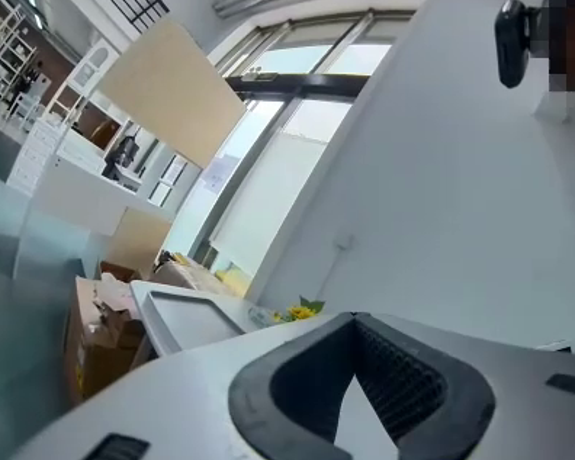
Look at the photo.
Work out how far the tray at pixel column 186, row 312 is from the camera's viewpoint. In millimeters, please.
~690 millimeters.
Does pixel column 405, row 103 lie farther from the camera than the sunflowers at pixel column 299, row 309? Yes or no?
Yes.
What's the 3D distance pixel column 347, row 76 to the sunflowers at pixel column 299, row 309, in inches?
~80.1 inches.
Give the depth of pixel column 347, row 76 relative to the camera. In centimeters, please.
~172.3 centimeters.
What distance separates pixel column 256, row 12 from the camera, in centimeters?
~311.1 centimeters.
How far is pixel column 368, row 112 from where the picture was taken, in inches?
~47.8 inches.
